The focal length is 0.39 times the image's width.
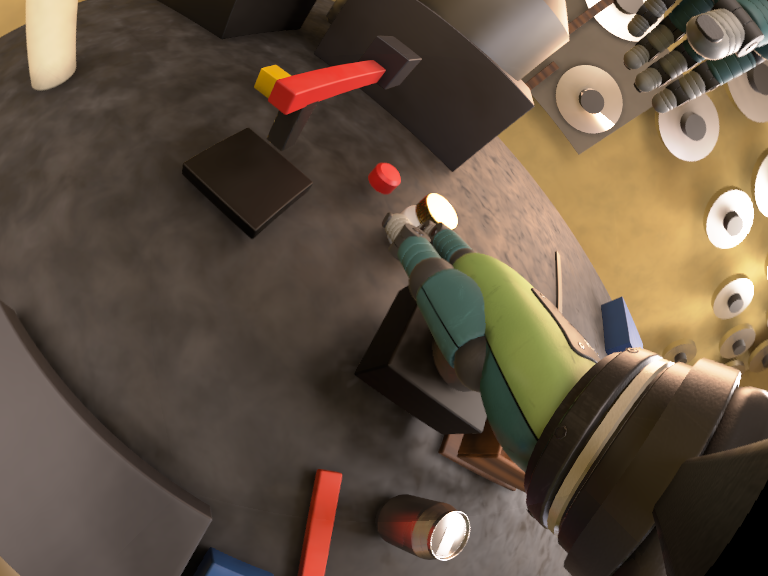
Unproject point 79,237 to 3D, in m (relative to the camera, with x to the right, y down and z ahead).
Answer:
(-0.251, -0.042, 0.151)

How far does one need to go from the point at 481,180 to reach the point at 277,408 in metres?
0.574

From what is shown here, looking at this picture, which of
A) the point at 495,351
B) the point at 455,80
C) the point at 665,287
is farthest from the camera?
the point at 665,287

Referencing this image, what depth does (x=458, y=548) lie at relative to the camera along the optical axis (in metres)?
0.166

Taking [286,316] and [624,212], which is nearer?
[286,316]

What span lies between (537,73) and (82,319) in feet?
5.826

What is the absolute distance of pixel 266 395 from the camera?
20.9 cm

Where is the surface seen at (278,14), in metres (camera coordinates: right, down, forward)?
(-0.196, -0.507, 0.362)

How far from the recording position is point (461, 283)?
4.37 inches

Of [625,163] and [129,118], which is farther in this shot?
[625,163]

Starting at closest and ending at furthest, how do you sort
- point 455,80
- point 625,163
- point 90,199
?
point 90,199
point 455,80
point 625,163

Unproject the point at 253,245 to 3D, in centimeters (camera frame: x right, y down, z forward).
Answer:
(-11.8, -3.8, 24.9)

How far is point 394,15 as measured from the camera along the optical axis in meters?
0.341

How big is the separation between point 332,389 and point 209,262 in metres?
0.151

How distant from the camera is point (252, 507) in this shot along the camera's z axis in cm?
16.5

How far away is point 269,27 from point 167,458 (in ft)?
2.154

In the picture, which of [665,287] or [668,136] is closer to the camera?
[668,136]

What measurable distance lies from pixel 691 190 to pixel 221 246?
2.445 meters

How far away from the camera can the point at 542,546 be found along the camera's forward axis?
0.306m

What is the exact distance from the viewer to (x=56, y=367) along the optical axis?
0.114 metres

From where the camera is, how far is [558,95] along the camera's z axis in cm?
112.6

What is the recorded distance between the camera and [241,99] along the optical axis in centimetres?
29.9

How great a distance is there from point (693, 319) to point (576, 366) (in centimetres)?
320.6
